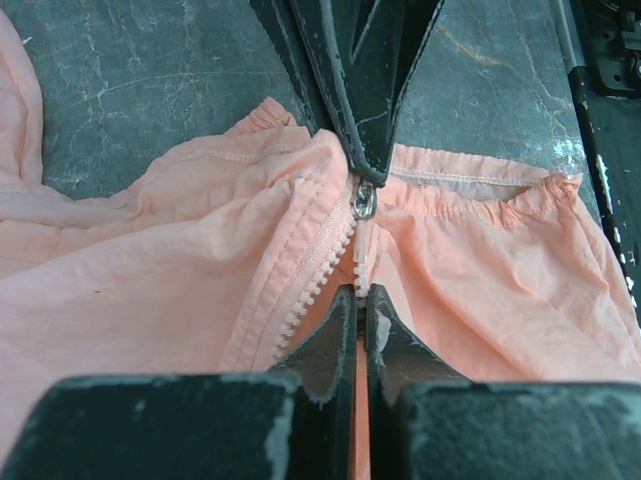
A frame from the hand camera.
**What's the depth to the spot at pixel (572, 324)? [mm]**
235 mm

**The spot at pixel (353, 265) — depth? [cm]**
13.9 cm

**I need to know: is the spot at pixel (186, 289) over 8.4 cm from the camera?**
yep

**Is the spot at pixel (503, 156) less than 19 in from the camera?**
yep

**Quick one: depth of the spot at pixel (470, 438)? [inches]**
1.2 in

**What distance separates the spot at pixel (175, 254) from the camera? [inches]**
6.4 in

